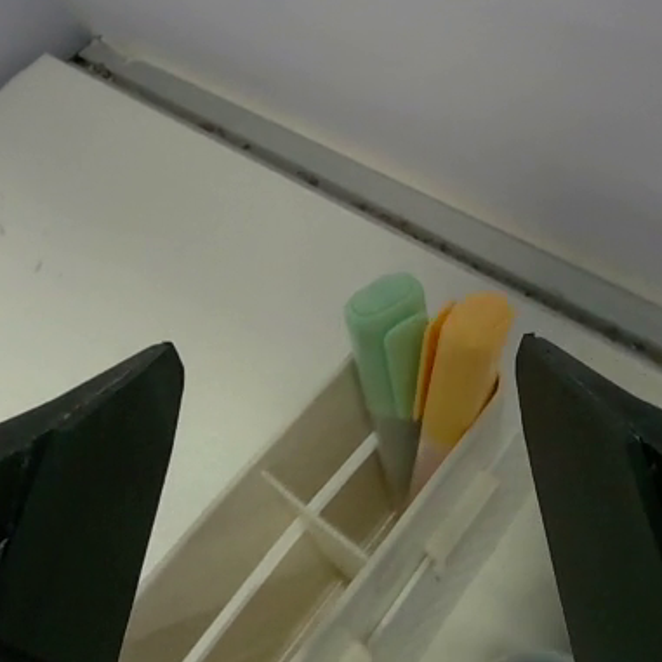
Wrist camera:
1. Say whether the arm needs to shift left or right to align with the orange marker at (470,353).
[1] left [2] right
2
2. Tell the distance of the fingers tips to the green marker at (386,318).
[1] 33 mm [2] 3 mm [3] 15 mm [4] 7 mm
1
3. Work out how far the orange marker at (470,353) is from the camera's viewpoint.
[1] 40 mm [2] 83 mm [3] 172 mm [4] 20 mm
3
